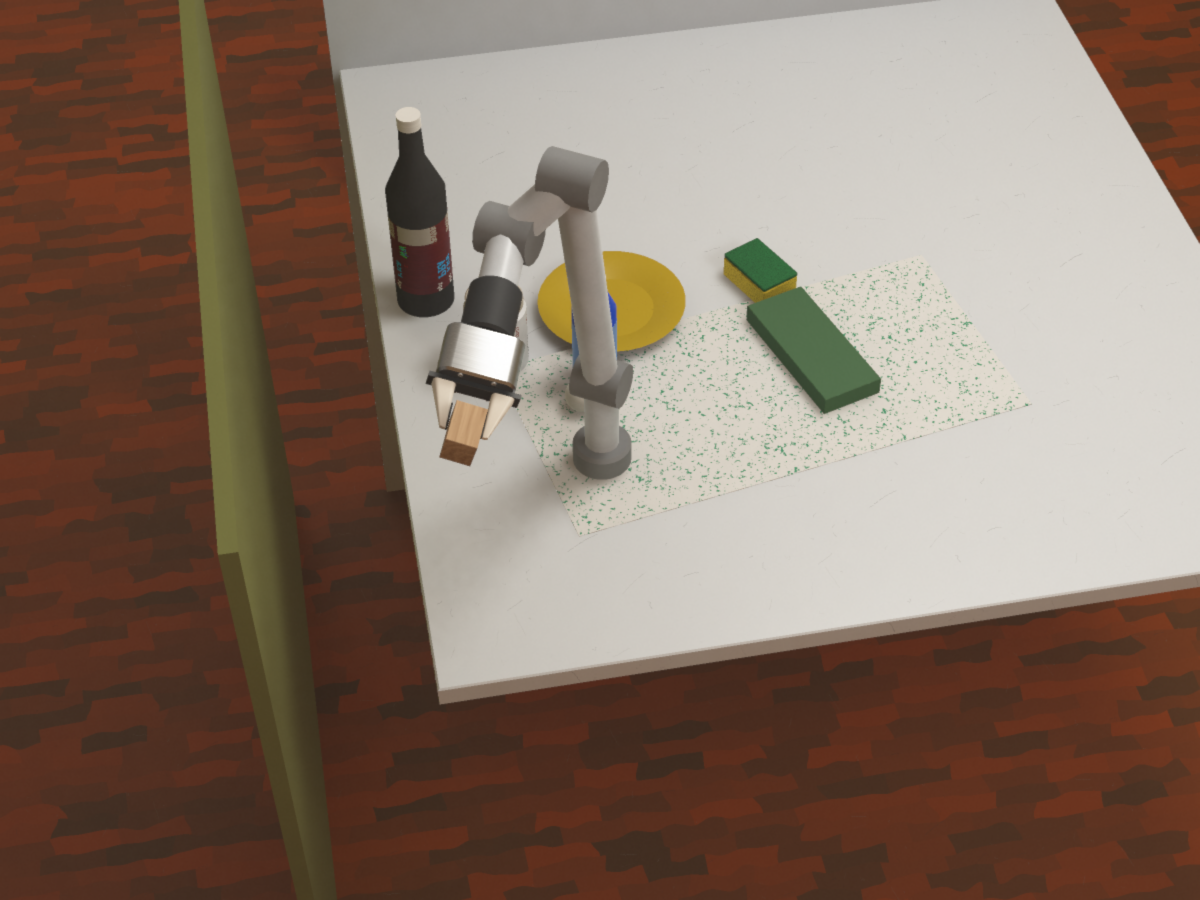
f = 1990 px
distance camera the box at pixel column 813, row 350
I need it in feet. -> 8.3 feet.
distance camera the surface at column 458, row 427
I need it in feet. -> 6.3 feet.
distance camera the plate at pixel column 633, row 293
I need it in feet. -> 8.6 feet.
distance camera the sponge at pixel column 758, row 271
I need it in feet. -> 8.6 feet.
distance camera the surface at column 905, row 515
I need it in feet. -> 7.8 feet.
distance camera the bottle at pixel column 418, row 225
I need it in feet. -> 8.2 feet.
